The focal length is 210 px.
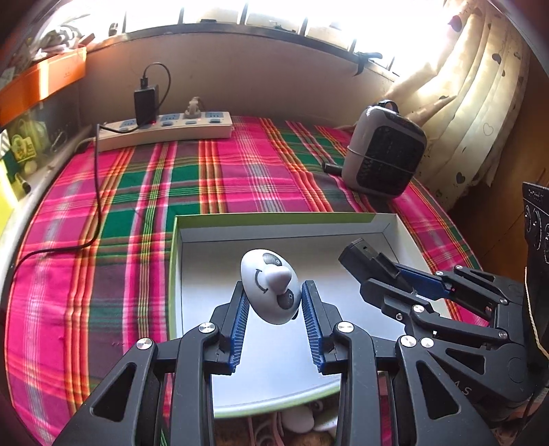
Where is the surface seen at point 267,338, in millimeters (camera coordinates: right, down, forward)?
(-5, 79, 146)

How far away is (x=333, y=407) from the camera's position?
0.12m

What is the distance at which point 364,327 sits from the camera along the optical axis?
16.5 cm

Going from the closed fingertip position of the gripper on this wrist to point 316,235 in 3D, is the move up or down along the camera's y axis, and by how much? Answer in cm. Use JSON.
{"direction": "up", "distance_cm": 3.2}

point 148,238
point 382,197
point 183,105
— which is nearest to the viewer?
point 148,238

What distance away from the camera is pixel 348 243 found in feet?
0.74

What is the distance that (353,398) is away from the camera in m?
0.04

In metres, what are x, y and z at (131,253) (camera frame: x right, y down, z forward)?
(-0.133, 0.019, 0.164)

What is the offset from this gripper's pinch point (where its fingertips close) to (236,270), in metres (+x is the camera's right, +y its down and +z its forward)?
(-0.032, -0.003, 0.047)

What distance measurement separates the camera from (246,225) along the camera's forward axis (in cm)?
18.6

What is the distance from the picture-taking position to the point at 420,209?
330mm

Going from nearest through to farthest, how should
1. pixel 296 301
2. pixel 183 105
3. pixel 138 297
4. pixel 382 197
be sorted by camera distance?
pixel 296 301 → pixel 138 297 → pixel 382 197 → pixel 183 105

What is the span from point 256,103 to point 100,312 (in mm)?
496

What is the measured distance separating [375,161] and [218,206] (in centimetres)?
21.3

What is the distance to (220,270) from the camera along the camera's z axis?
174mm

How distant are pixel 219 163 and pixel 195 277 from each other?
175 mm

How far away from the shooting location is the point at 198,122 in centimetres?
30.2

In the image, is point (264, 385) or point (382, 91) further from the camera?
point (382, 91)

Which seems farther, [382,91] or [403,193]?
[382,91]

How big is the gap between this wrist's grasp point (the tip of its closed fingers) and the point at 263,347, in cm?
5.1

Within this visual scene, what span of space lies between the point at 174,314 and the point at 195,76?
18.64 inches

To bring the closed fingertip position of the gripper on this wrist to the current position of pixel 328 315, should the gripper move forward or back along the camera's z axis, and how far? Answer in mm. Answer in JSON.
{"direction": "back", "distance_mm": 44}

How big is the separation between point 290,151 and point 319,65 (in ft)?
0.90

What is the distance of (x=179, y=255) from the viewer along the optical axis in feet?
0.53

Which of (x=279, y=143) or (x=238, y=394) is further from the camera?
(x=279, y=143)

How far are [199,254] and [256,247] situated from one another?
2.08 inches

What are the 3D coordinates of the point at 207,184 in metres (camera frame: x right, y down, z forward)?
(-0.082, -0.060, 0.242)
